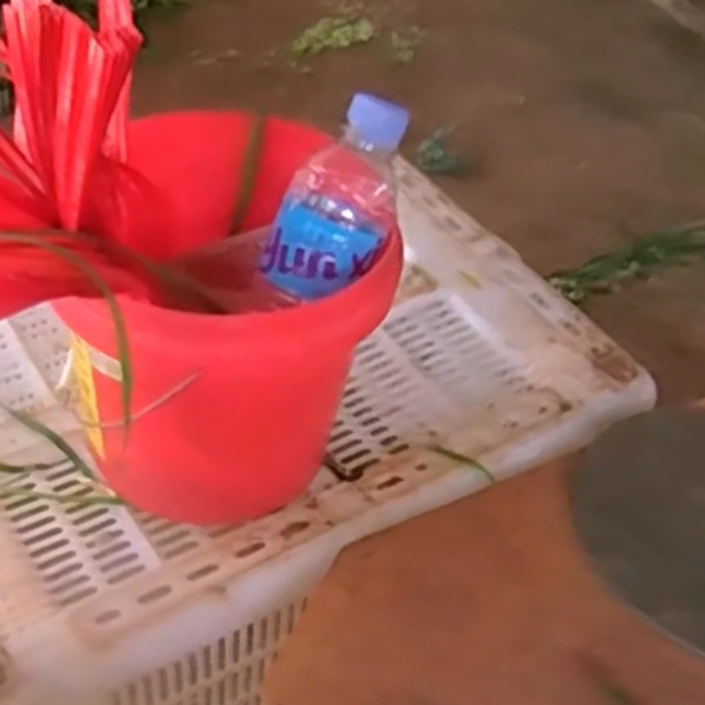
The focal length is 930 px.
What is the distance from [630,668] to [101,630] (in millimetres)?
318

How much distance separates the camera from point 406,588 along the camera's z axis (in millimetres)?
587

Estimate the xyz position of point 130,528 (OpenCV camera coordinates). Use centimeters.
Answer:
(-15.0, 11.9, 60.6)

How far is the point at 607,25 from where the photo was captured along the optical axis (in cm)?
198.0

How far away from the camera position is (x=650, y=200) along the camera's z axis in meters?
1.60

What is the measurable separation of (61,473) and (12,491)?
3.8 cm

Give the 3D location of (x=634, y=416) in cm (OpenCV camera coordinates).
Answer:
(20.0, 5.1, 72.6)

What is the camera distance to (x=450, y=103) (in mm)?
1709

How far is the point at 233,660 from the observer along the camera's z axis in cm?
59.3

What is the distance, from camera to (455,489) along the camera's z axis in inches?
26.07

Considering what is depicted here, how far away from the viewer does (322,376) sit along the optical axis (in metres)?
0.53

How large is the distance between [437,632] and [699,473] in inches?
9.21

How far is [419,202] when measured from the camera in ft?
2.86

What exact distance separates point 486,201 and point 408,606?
103.7 centimetres

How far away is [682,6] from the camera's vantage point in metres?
2.10

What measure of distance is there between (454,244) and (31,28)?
1.606 ft

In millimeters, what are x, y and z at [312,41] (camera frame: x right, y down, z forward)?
(-87, -568, 1813)
